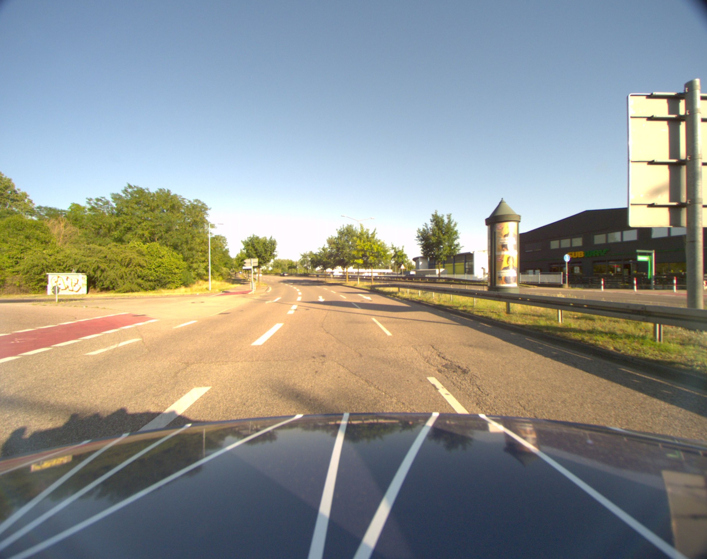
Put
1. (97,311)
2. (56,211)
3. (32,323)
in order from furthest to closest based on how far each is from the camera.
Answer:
(56,211)
(97,311)
(32,323)

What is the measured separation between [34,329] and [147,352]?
6664mm

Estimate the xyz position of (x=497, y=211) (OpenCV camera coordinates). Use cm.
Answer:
(783, -372, 1463)

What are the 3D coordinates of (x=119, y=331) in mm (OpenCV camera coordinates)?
(-7840, 1734, 8616)

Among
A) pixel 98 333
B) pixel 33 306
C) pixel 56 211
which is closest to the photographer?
pixel 98 333

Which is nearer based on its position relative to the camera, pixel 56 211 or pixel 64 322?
pixel 64 322

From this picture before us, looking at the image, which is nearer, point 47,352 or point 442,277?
point 47,352

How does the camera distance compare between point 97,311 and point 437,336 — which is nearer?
point 437,336

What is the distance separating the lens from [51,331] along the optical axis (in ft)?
28.0

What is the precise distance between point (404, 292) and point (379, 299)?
4.56 m

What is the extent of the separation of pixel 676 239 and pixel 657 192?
91.3ft

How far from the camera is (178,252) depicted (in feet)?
117

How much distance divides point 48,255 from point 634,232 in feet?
144

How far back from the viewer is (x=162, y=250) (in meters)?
31.1

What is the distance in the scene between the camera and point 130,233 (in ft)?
117

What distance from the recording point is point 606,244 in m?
28.6

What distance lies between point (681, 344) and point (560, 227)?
112 feet

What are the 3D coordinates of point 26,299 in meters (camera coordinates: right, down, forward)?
(-26.60, 1.59, 20.77)

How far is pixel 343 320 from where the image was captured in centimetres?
1032

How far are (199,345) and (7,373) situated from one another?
320 cm

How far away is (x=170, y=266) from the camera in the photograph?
1187 inches

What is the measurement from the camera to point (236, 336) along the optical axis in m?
7.88

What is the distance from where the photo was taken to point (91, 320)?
10.8 meters
